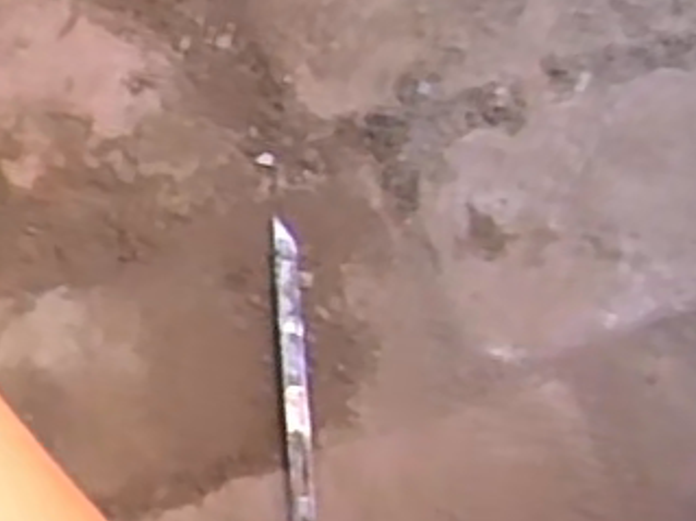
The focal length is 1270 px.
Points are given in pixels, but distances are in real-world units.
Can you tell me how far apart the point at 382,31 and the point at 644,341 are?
0.191 metres

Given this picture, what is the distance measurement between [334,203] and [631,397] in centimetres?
17.1

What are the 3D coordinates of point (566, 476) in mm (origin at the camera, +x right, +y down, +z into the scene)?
(104, 103, 605)

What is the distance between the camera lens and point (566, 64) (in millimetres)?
605

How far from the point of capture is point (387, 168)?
596 millimetres

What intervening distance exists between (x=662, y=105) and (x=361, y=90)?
14.2cm

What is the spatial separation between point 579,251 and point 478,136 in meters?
0.073

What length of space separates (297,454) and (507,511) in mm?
104

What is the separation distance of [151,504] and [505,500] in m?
0.167

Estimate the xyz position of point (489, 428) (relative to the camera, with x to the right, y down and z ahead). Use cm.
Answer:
(6.7, 8.0, 60.3)

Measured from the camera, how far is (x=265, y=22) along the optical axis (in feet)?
1.944

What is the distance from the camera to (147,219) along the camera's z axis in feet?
1.925

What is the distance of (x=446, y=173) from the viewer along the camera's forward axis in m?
0.597

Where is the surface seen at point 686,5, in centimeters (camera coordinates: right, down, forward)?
(15.8, -11.9, 61.6)

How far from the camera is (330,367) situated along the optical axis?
0.592 m

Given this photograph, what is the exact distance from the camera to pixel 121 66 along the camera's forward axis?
0.582 m

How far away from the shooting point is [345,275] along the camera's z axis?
0.595 m

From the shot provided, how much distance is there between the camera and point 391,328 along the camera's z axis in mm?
597
